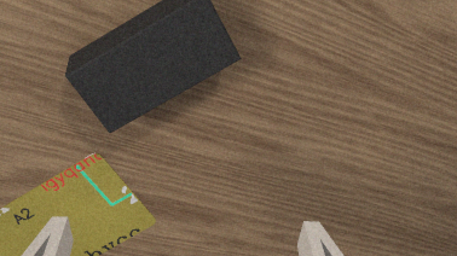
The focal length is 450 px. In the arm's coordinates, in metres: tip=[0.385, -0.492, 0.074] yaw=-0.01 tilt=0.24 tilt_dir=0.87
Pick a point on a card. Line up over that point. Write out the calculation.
Card: pixel (71, 195)
Spot straight below the gripper: (157, 96)
Offset right in the image ≈ -0.043 m
Offset up in the image ≈ -0.050 m
Image right, in the arm's axes = (cos(yaw), sin(yaw)) = (cos(-0.01), sin(-0.01)) = (1.000, -0.010)
Image up, in the arm's axes = (-sin(yaw), cos(yaw)) = (0.010, 1.000)
Move = offset right × image right + offset up × image up = -0.043 × (1.000, -0.010) + (-0.050) × (0.010, 1.000) = (-0.043, -0.050) m
Target = tip + move = (0.385, -0.492) + (-0.043, -0.050) = (0.342, -0.542) m
Length of the move = √((-0.043)² + (-0.050)²) = 0.066 m
Lined up before the move (within 0.02 m)? 0.066 ≥ 0.02, so no
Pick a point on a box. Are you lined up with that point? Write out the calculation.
Box: pixel (151, 57)
Spot straight below the gripper: (157, 96)
Offset right in the image ≈ -0.004 m
Offset up in the image ≈ 0.028 m
Image right, in the arm's axes = (cos(yaw), sin(yaw)) = (cos(-0.01), sin(-0.01)) = (1.000, -0.010)
Image up, in the arm's axes = (-sin(yaw), cos(yaw)) = (0.010, 1.000)
Move = offset right × image right + offset up × image up = -0.004 × (1.000, -0.010) + 0.028 × (0.010, 1.000) = (-0.004, 0.028) m
Target = tip + move = (0.385, -0.492) + (-0.004, 0.028) = (0.381, -0.464) m
Length of the move = √((-0.004)² + 0.028²) = 0.028 m
Lined up (within 0.02 m)? 0.028 ≥ 0.02, so no
